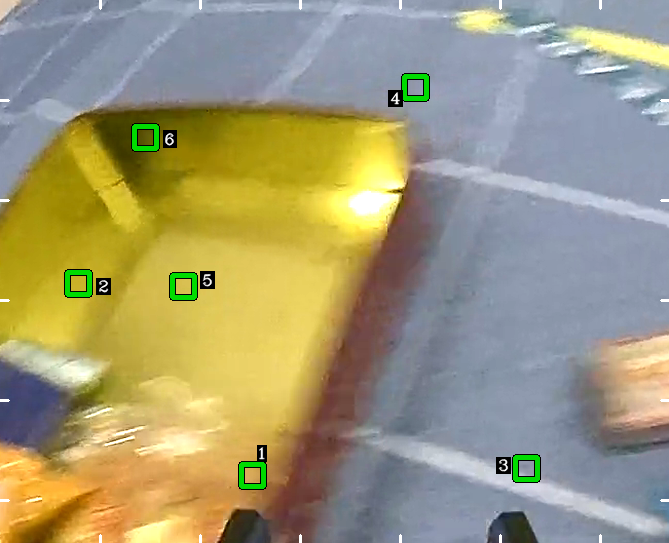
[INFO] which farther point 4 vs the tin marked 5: Point 4.
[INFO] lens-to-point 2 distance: 28.4 cm.
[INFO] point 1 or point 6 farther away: Point 6.
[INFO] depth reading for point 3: 19.0 cm.
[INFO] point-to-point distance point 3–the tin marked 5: 16.1 cm.
